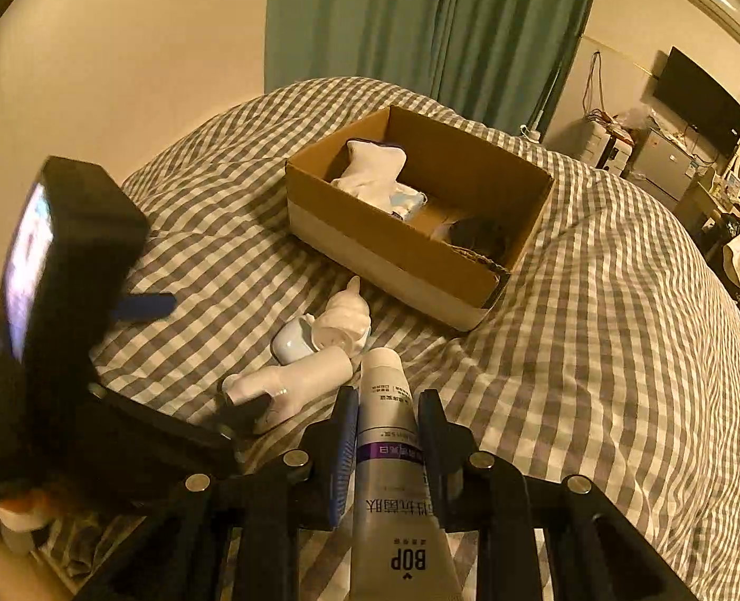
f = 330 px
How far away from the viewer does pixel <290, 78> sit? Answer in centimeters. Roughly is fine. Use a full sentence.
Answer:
Pixel <290, 78> sits 94 centimeters from the camera.
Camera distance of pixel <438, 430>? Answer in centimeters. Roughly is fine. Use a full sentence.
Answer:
The depth of pixel <438, 430> is 9 centimeters.
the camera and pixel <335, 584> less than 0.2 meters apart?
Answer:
Yes
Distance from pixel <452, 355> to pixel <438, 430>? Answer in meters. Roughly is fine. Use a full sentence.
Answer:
The segment joining pixel <438, 430> and pixel <452, 355> has a length of 0.15 meters.
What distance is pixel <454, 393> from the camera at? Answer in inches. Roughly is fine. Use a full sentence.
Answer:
The camera is separated from pixel <454, 393> by 7 inches.
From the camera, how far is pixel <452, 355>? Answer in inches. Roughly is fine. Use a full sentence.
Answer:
In this image, the depth of pixel <452, 355> is roughly 9 inches.
